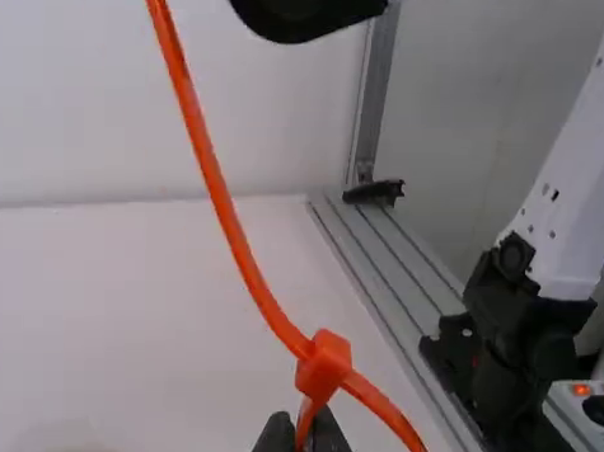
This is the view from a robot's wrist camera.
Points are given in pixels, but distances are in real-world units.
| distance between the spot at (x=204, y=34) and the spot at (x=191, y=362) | 49.7 cm |
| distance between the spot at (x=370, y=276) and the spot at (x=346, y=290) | 3.8 cm |
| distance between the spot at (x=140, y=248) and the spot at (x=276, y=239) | 20.5 cm |
